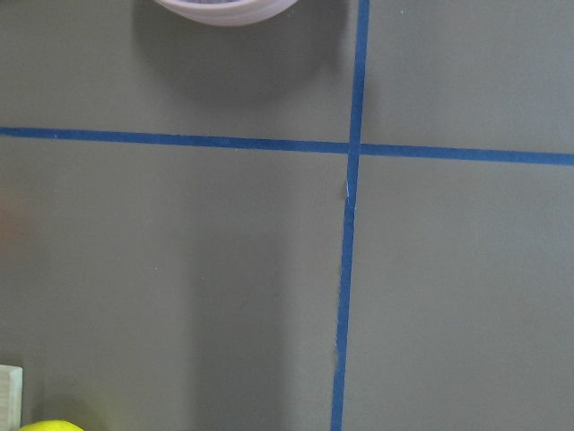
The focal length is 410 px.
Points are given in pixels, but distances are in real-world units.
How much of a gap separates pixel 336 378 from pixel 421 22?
331 millimetres

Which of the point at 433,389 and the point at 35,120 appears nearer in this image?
the point at 433,389

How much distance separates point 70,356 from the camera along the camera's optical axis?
0.401 metres

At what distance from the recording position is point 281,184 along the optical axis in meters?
0.384

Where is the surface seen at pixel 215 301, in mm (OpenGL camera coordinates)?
(-68, -82, -389)

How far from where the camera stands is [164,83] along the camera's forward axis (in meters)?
0.395

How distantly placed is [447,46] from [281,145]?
0.567 ft

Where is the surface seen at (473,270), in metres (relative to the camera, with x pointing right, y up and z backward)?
(0.164, -0.050, -0.368)

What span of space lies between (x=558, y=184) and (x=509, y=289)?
0.101 metres

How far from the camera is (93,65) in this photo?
40.2 centimetres

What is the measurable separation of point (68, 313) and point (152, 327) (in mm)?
86

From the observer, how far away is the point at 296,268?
0.382 metres

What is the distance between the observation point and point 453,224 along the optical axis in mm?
370

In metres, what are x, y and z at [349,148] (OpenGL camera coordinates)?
(0.056, 0.060, -0.379)

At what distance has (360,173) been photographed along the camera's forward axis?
1.239ft

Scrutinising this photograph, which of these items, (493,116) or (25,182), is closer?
(493,116)

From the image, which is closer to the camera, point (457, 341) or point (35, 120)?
point (457, 341)

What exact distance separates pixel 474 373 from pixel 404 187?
17.6 cm

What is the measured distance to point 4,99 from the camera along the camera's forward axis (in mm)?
410

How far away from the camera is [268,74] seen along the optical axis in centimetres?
38.6

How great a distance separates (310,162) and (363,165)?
0.048 metres
